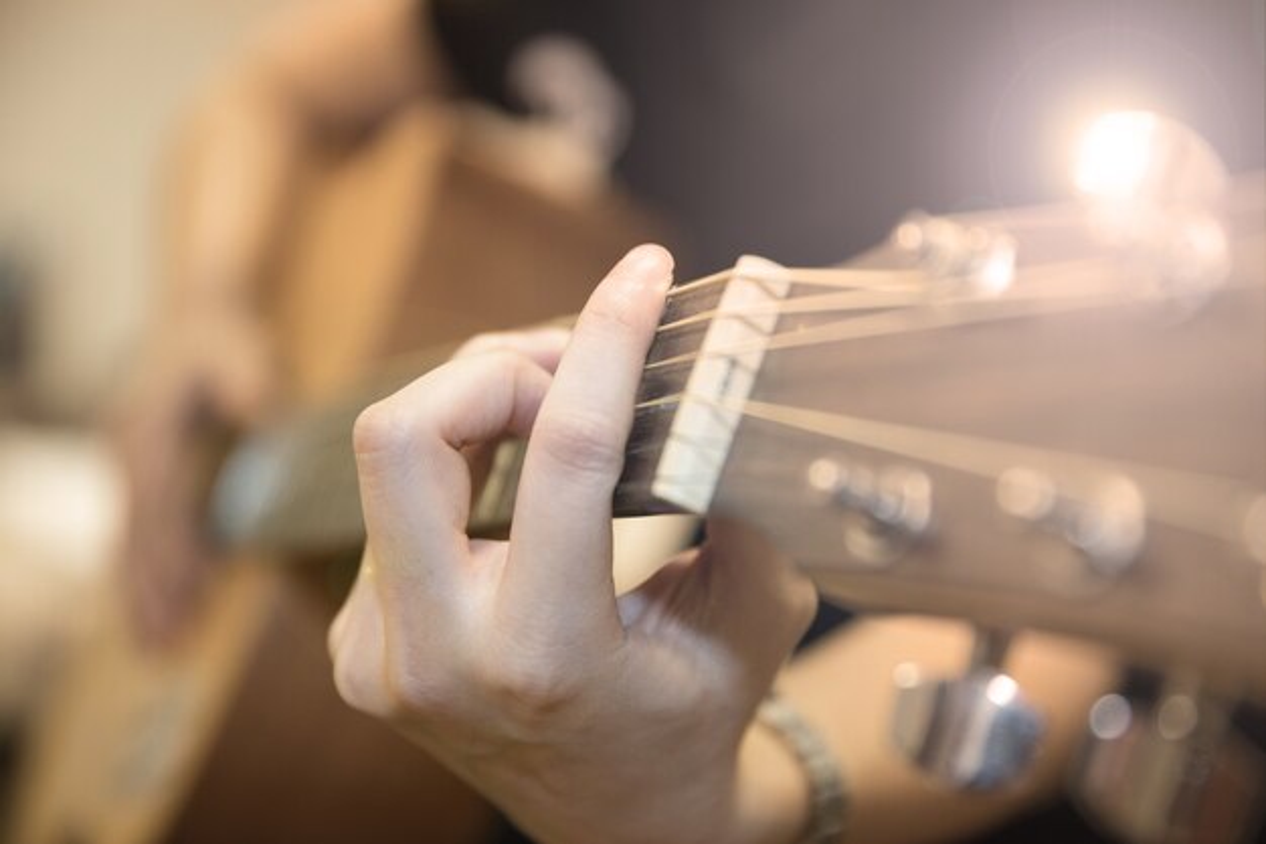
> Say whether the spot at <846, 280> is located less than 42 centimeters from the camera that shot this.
yes
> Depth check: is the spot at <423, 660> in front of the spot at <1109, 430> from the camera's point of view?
no
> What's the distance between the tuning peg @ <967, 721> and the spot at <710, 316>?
6.5 centimeters
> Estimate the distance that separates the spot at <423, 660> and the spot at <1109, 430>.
11.1 centimeters
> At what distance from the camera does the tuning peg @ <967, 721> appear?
27.6 centimeters
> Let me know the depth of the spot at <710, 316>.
28.5 centimeters
